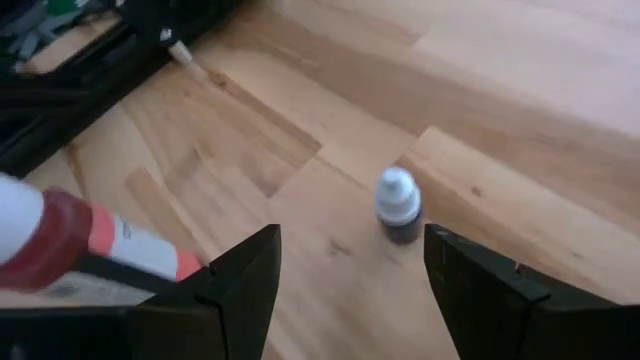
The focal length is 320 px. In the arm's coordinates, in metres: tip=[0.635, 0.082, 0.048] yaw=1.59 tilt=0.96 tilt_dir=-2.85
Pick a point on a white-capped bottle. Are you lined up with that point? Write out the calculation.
White-capped bottle: at (398, 206)
Spot straight below the gripper: (382, 269)
Gap right in the picture ~ 0.014 m
Gap up in the picture ~ 0.012 m
Picture right, in the arm's axes = (cos(yaw), sin(yaw)) = (cos(1.59), sin(1.59)) = (-0.019, 1.000)
Picture up, in the arm's axes = (-sin(yaw), cos(yaw)) = (-1.000, -0.019)
Move = gap right * picture right + gap up * picture up = 0.014 * (-0.019, 1.000) + 0.012 * (-1.000, -0.019) = (-0.012, 0.014) m
Goal = tip + move = (0.635, 0.082) + (-0.012, 0.014) = (0.623, 0.096) m
Length of the move = sqrt((-0.012)**2 + 0.014**2) = 0.018 m
Lined up (within 0.02 m)? 0.018 < 0.02, so yes
